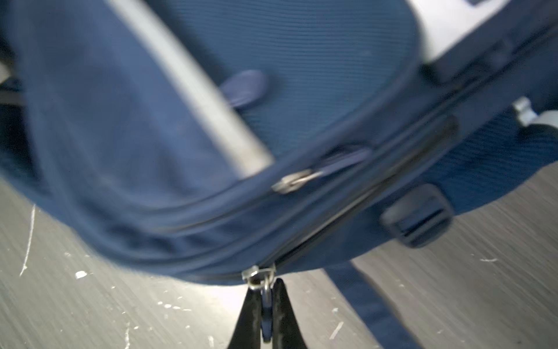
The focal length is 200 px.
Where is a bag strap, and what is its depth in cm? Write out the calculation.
Pixel: (392, 336)
Opposite edges: (361, 318), (383, 300)
Span in pixels = √((383 - 361)² + (318 - 300)²) = 28 px
Real span ≈ 2.3 cm
Distance = focal length × real span / span in pixels = 200 × 2.3 / 28 = 16.4 cm
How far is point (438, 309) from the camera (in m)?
0.160
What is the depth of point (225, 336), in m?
0.181
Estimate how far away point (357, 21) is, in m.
0.077
